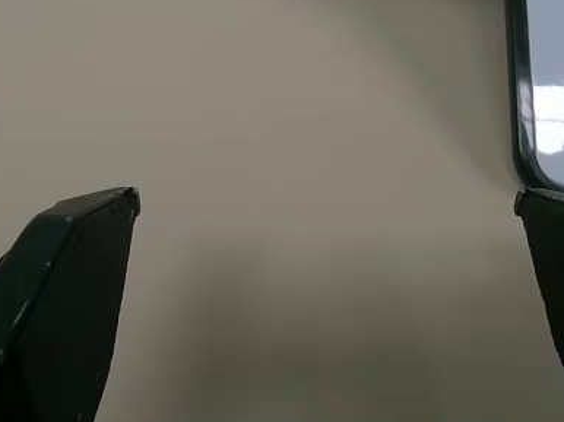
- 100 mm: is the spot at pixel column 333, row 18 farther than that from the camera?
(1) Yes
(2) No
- 1
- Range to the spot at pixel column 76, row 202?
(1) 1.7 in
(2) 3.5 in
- 2
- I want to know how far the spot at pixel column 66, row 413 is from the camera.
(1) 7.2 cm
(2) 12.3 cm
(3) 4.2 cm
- 1
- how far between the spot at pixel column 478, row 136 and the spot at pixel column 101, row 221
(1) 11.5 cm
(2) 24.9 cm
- 1
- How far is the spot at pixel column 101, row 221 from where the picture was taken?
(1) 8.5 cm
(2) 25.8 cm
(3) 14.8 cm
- 1
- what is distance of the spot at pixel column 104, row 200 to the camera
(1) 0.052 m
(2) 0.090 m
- 2
